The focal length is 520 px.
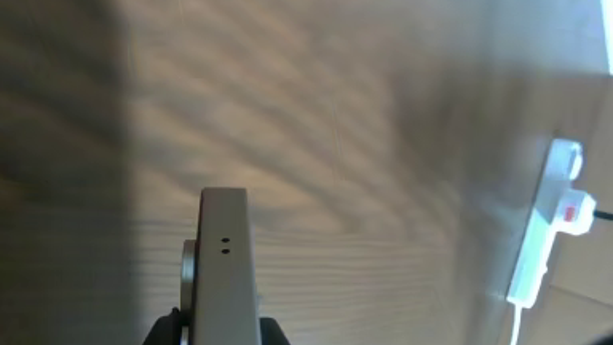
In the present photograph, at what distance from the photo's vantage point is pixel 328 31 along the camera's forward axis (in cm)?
19.4

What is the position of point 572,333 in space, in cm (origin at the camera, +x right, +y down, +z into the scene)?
(47.7, 29.1, 101.8)

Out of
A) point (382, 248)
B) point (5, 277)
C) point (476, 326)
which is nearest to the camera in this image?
point (5, 277)

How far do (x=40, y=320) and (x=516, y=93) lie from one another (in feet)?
1.443

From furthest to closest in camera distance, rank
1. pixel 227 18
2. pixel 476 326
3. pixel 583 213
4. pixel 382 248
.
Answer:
1. pixel 583 213
2. pixel 476 326
3. pixel 382 248
4. pixel 227 18

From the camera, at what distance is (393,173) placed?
11.09 inches

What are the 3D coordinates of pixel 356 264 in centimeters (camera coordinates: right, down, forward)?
(2.4, 4.6, 27.0)

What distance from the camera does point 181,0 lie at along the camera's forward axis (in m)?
0.131

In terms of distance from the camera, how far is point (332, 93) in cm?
20.8

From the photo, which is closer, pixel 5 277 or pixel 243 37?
pixel 5 277

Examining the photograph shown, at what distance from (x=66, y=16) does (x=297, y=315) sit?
16.4cm

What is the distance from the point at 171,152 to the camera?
14.1cm

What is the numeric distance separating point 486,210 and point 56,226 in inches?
16.62

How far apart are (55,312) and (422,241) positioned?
0.266m

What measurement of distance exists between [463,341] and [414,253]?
0.240m

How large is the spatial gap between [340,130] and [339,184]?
0.083 ft

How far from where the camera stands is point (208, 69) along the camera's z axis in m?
0.146

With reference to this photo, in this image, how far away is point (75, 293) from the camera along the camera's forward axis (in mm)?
125

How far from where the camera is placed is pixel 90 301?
0.130 metres

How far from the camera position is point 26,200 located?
107mm

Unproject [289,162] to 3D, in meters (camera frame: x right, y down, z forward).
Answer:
(-0.007, -0.004, 0.193)

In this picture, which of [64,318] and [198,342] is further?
[64,318]

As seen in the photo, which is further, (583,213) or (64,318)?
(583,213)
